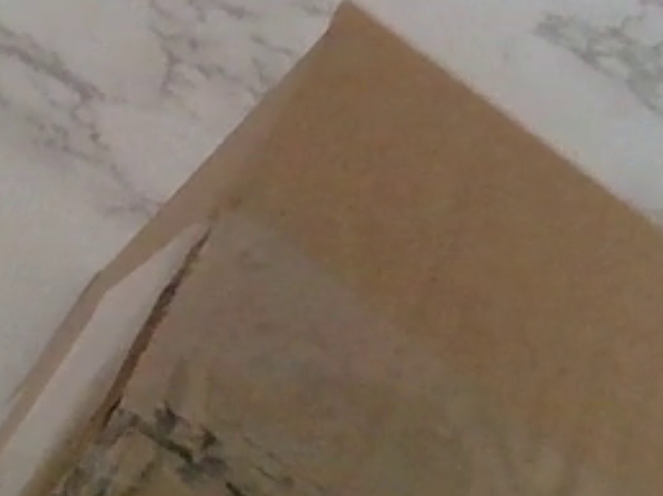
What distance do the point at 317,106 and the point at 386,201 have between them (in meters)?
0.016

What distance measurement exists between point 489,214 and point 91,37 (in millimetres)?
187

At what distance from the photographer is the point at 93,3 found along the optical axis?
298mm

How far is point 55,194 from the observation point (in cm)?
28.0

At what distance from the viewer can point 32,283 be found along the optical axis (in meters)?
0.271

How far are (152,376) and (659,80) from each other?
32.0cm

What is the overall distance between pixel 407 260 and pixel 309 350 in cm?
2.1

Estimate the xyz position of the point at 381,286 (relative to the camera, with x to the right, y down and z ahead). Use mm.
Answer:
(6, 5, 132)

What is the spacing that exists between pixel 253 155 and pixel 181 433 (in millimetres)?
40

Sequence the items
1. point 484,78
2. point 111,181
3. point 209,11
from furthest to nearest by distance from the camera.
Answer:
point 484,78 > point 209,11 > point 111,181

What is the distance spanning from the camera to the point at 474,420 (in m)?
0.130

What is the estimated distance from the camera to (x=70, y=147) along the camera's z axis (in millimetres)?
285

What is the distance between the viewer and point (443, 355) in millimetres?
131

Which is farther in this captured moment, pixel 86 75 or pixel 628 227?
pixel 86 75

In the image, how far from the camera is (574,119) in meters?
0.365

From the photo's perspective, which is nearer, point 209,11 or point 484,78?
point 209,11

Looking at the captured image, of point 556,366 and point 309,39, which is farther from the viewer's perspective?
point 309,39

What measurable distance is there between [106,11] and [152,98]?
31mm

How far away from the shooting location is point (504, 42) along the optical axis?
0.360 meters

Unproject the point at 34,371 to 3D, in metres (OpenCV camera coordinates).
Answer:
(-0.079, 0.033, 0.263)

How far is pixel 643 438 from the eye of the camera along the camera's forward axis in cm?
14.1

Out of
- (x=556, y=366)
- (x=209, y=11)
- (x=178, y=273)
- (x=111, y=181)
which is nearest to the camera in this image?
(x=178, y=273)

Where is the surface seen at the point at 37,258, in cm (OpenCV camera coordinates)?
(-8.1, 0.3, 27.3)
